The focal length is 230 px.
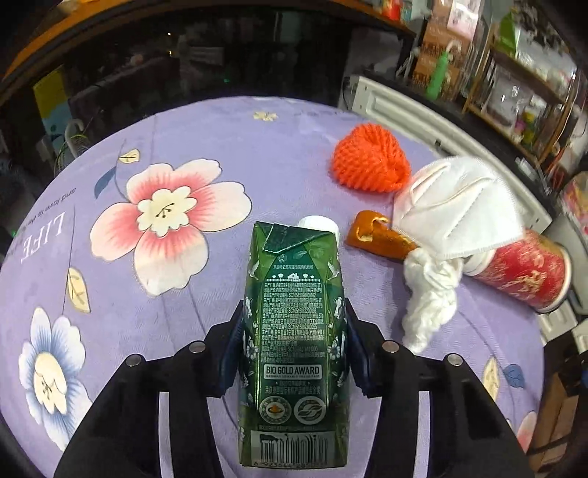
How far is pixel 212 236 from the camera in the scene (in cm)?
17.2

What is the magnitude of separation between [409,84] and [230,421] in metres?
0.98

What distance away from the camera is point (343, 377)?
8.1 cm

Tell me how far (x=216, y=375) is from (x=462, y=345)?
0.18 m

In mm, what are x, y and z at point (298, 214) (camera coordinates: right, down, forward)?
(3, -27, 193)

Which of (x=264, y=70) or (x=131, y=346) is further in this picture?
(x=264, y=70)

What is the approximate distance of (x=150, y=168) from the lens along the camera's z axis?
0.21 metres

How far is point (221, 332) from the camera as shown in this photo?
0.09 m

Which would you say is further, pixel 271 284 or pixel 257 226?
pixel 257 226

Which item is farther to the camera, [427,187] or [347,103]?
[347,103]

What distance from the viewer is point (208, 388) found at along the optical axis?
0.06 meters

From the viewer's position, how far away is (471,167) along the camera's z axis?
0.14 metres

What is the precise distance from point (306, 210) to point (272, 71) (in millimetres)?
1376

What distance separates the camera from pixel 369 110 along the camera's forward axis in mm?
654

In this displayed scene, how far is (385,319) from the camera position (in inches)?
5.78

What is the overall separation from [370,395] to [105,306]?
0.609ft

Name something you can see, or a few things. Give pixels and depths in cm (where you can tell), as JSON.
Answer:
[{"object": "orange-brown wrapper", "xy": [379, 239], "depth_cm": 16.2}, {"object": "red cup", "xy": [522, 274]}, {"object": "crumpled white tissue", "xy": [428, 305], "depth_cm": 11.5}, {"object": "purple flowered tablecloth", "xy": [301, 147], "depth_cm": 25.4}, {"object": "white face mask", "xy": [459, 210], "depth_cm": 12.9}, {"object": "green drink carton", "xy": [294, 331], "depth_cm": 8.6}]

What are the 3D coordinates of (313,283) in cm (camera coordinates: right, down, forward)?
(0.8, 1.6, 9.8)
